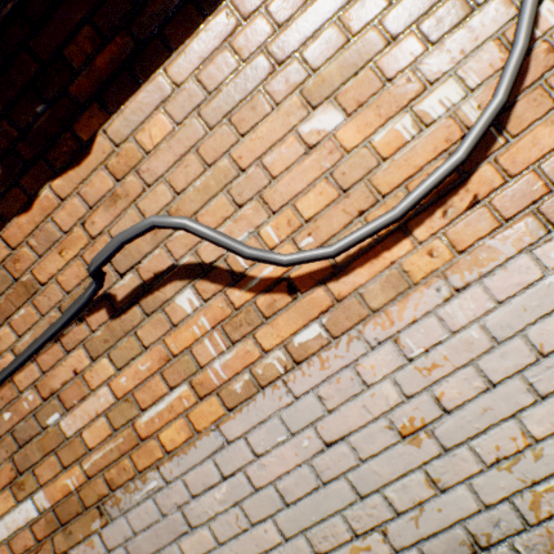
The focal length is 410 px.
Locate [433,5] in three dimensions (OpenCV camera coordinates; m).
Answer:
(0.47, -0.82, 1.25)

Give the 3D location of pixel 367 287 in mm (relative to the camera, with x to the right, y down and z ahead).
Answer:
(292, 35, 1337)

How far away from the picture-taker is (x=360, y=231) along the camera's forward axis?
123cm

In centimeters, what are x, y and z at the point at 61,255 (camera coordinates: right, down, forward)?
(-86, -9, 163)

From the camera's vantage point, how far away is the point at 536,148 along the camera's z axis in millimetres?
1195

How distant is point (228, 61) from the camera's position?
1392 mm

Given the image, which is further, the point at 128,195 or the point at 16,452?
the point at 16,452

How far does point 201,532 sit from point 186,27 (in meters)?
1.79

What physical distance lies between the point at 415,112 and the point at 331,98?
268mm

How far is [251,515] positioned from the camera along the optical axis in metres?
1.45

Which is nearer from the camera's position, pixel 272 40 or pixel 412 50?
pixel 412 50

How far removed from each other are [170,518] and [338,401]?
2.65ft

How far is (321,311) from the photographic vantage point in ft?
4.53

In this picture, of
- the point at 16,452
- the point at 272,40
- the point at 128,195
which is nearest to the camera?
the point at 272,40

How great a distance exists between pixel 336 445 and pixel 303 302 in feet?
1.58

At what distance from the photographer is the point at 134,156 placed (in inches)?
59.4

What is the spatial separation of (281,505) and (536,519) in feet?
2.51

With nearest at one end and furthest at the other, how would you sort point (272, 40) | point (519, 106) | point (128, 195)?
point (519, 106) → point (272, 40) → point (128, 195)

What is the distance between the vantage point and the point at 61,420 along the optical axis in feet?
5.59

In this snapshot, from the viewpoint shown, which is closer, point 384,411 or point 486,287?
point 486,287

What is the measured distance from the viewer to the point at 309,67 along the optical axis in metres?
1.35

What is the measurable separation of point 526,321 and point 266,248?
825mm

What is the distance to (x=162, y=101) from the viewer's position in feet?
4.76
